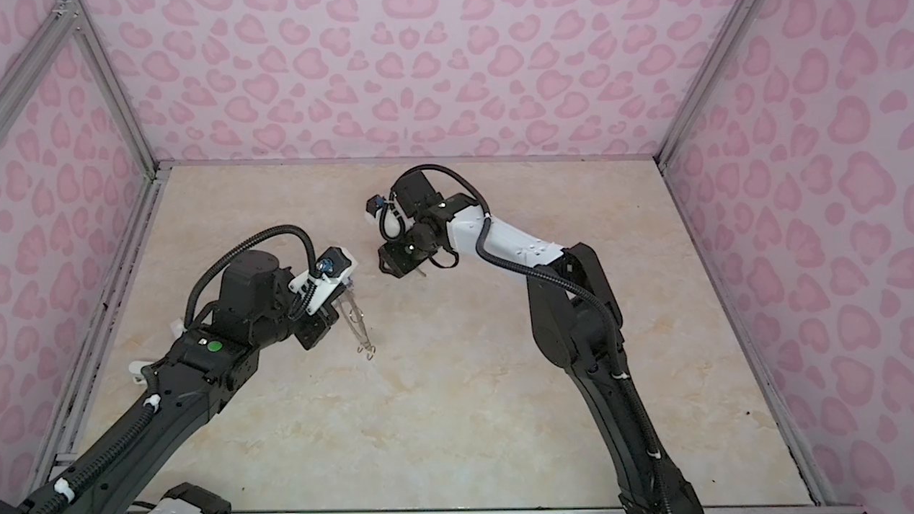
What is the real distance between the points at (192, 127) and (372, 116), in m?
0.40
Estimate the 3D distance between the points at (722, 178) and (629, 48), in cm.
32.5
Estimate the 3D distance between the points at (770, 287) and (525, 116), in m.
0.56
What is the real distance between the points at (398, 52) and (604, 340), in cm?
67.3
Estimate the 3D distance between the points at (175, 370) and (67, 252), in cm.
55.0
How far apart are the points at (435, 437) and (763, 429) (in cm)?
52.2
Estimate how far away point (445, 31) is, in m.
1.03
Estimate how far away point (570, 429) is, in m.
0.86
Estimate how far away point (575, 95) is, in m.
1.14
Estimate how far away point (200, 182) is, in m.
1.21
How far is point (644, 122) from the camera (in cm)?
120.1
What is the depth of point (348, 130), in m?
1.21
